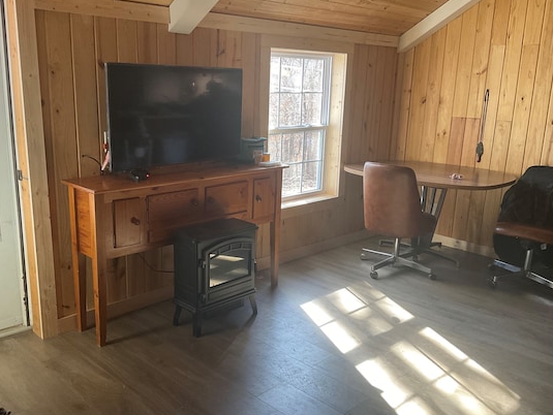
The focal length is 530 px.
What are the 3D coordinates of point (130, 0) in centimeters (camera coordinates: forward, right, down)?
(314, -85, -121)

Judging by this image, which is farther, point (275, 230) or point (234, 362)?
point (275, 230)

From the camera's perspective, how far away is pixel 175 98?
3.27 metres

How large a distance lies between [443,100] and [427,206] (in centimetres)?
102

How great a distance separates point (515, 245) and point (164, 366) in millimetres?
3163

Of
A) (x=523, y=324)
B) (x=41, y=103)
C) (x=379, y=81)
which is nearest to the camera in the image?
(x=41, y=103)

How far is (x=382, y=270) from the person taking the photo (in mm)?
4389

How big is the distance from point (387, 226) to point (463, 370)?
1.54 meters

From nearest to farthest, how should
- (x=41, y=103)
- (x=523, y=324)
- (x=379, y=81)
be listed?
(x=41, y=103), (x=523, y=324), (x=379, y=81)

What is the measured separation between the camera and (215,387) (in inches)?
103

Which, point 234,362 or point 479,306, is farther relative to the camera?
point 479,306

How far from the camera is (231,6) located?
364 cm

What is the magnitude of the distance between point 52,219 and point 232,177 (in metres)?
1.12

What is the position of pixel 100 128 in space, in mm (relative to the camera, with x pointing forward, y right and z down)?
(3165, -1045, -470)

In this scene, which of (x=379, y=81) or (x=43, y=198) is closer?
(x=43, y=198)

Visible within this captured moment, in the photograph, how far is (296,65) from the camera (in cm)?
450

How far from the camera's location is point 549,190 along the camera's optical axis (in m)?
4.30

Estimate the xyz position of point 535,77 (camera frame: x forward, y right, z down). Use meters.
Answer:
(4.49, 2.16, -1.08)

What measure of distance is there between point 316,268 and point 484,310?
1.35m

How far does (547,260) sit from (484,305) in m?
0.97

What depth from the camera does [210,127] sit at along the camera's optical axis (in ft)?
11.6

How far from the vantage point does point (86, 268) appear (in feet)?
10.5

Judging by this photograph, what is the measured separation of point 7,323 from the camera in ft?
10.3
